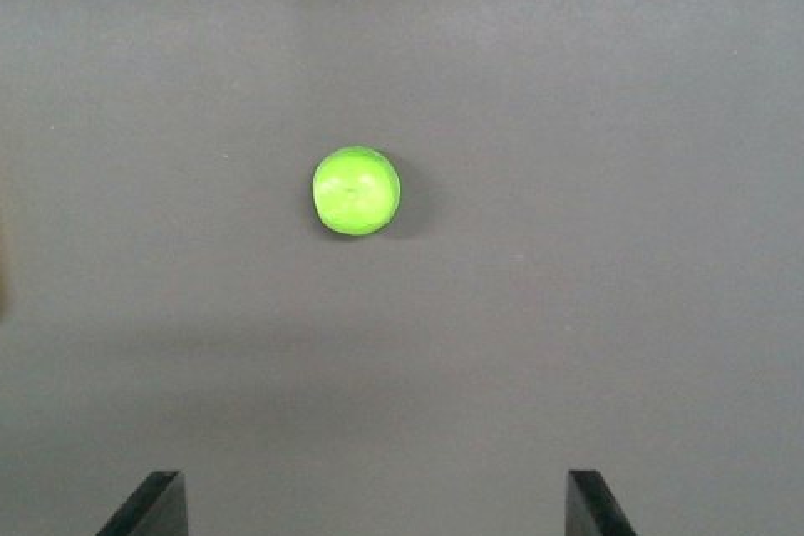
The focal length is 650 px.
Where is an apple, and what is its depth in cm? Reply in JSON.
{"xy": [359, 188], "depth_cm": 53.8}
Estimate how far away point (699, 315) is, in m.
0.63
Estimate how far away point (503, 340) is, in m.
0.64
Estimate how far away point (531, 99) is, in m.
0.59
